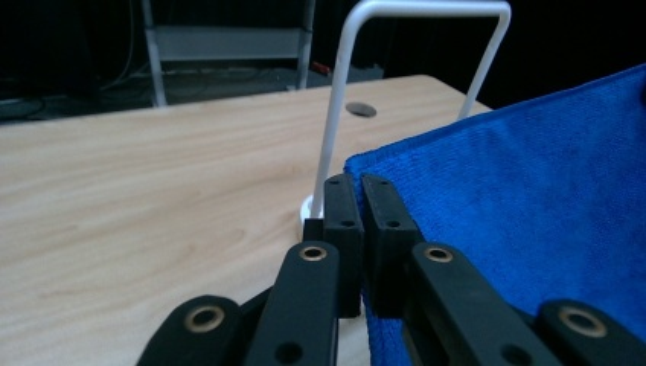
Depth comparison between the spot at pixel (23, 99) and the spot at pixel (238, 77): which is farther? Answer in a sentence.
Of the spot at pixel (23, 99) and the spot at pixel (238, 77), the one with the larger depth is the spot at pixel (238, 77).
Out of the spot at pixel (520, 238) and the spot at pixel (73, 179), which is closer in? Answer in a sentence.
Depth-wise, of the spot at pixel (520, 238) and the spot at pixel (73, 179), the nearer is the spot at pixel (520, 238).
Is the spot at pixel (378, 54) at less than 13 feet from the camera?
Yes.
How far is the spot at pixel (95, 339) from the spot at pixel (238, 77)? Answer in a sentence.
Measured point to point, the spot at pixel (95, 339) and the spot at pixel (238, 77) are 6.5 feet apart.
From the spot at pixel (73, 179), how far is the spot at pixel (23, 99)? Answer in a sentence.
The spot at pixel (73, 179) and the spot at pixel (23, 99) are 5.4 feet apart.
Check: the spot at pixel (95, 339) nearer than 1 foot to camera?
Yes.
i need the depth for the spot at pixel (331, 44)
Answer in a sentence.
The depth at the spot at pixel (331, 44) is 7.4 feet.
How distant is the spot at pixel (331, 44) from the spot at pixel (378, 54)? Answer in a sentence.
As the crow flies, the spot at pixel (378, 54) to the spot at pixel (331, 44) is 1.5 feet.
